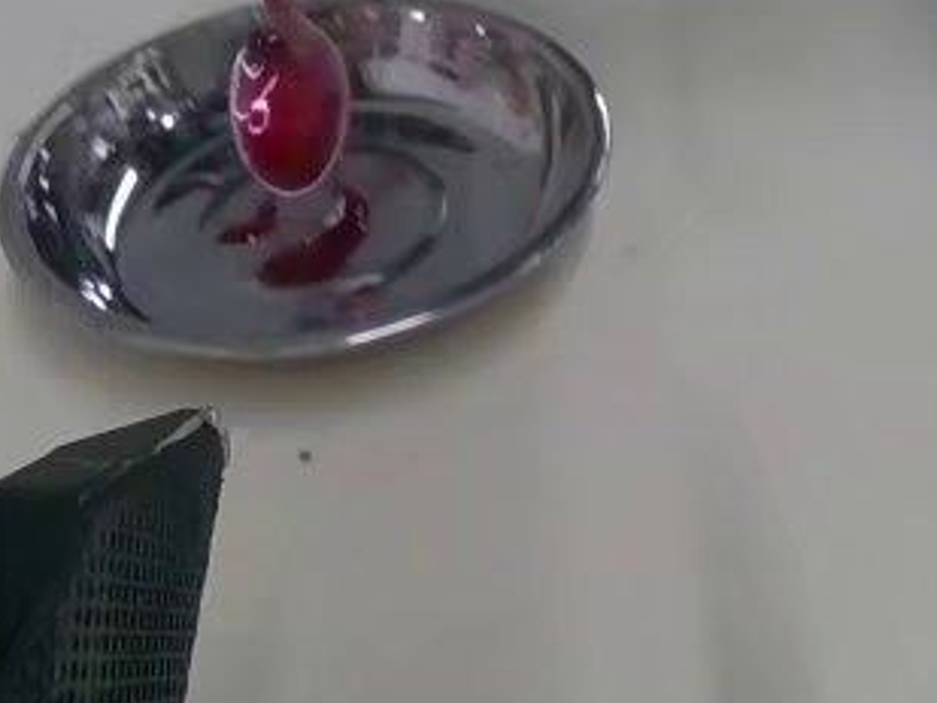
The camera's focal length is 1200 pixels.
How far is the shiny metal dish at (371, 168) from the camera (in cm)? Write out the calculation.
Physical span ≈ 13.6 cm
Opposite edges: (1, 228), (606, 131)
Span in the image = √((606 - 1)² + (228 - 131)²) = 613 px
Depth = focal length × physical span / span in the image = 1200 × 13.6 / 613 = 26.6 cm
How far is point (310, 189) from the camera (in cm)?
29.6
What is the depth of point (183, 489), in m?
0.09
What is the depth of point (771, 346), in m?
0.25
